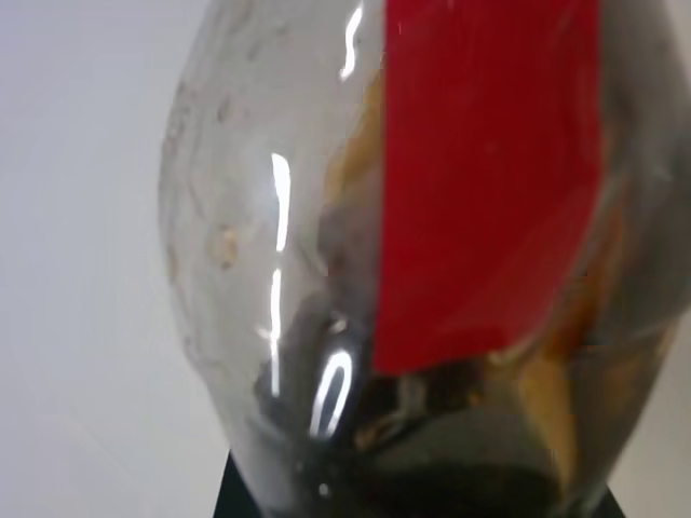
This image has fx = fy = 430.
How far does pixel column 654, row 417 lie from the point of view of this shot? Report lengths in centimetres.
20.3 centimetres
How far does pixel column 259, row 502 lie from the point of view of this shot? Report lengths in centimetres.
6.6 centimetres
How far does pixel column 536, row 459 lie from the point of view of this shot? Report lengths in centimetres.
6.1 centimetres
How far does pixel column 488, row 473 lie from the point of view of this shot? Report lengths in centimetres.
5.7 centimetres
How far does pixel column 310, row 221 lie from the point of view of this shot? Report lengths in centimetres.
18.6 centimetres
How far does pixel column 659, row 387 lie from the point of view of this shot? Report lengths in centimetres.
20.6 centimetres
